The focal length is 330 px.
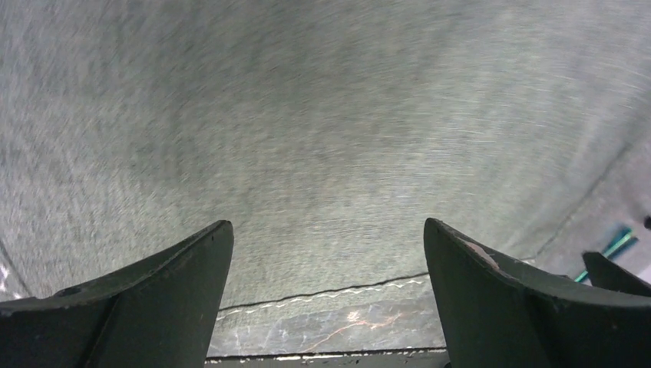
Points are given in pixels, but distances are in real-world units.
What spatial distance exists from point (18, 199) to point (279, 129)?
11.3 centimetres

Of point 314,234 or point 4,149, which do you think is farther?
point 314,234

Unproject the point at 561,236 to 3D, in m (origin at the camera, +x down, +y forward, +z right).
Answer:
(0.059, 0.380, 0.267)

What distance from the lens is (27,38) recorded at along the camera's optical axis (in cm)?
10.8

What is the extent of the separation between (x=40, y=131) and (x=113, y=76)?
1.40 inches

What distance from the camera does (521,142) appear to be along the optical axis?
0.243 meters

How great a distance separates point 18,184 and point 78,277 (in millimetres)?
61

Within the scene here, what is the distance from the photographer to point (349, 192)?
206 millimetres

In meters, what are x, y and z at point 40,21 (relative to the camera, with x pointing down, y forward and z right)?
(-0.053, 0.106, -0.094)

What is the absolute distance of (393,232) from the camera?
0.822 feet

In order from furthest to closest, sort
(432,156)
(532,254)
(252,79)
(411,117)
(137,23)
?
(532,254) → (432,156) → (411,117) → (252,79) → (137,23)

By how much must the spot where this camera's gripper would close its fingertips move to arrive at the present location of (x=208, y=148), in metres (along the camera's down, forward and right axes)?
(-0.036, 0.005, -0.055)

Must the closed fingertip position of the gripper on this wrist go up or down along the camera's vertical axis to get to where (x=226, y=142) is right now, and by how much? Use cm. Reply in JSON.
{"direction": "up", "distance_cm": 3.9}

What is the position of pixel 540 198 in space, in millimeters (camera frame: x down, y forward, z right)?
(12, 305, 195)

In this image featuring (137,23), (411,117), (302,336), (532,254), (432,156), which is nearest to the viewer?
(137,23)

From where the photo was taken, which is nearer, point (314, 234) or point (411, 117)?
point (411, 117)

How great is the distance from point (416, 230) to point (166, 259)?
0.201 meters

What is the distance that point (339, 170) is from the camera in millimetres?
193

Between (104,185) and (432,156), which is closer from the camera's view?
(104,185)

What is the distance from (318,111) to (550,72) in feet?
0.513

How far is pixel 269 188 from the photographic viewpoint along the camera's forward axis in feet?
0.596

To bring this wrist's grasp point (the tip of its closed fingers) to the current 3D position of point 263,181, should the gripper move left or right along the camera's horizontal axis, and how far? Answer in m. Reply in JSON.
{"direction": "left", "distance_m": 0.034}

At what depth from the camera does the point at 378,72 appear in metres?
0.164

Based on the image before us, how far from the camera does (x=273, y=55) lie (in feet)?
0.459

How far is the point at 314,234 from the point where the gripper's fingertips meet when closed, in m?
0.071

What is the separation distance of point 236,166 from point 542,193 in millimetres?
277

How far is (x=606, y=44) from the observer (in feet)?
0.698
